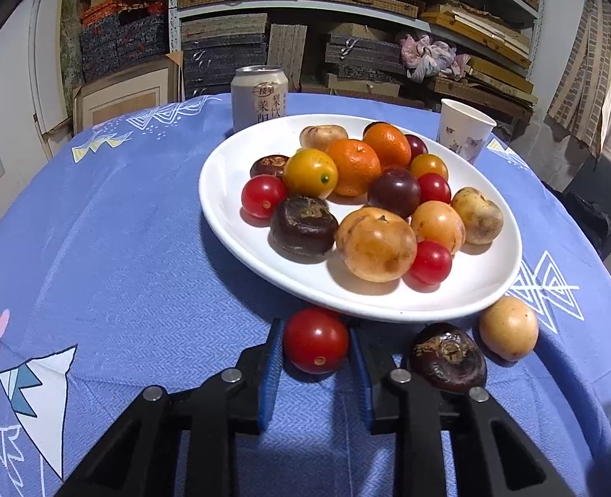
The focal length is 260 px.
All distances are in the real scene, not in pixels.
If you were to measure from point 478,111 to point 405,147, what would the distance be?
172mm

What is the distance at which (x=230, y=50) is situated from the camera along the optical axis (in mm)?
894

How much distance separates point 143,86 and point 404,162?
1.23 m

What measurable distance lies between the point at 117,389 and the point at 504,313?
0.22 metres

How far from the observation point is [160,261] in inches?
6.22

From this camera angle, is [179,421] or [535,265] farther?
[535,265]

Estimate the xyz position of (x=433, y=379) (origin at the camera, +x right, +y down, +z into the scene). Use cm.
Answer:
(5.7, 5.9, 9.7)

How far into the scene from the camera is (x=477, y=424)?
4.6 cm

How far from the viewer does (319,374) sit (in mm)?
108

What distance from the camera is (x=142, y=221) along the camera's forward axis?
7.26 inches

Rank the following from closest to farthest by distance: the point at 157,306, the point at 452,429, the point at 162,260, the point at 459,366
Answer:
the point at 452,429, the point at 459,366, the point at 157,306, the point at 162,260

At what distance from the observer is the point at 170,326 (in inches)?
5.00

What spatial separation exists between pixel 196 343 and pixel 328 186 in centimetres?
12.0

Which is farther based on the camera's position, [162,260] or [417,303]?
[162,260]

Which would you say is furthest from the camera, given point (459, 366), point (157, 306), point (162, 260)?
point (162, 260)

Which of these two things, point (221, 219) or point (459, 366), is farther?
point (221, 219)

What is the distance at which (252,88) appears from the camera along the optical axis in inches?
9.15

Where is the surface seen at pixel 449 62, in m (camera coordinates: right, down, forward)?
(0.663, -0.890, 0.863)

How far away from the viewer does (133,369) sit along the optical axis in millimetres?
107

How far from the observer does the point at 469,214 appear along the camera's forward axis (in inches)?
6.21

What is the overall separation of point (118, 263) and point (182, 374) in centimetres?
10.0

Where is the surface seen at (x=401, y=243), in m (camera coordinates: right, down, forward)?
(0.047, -0.003, 0.122)

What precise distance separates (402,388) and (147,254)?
0.571ft
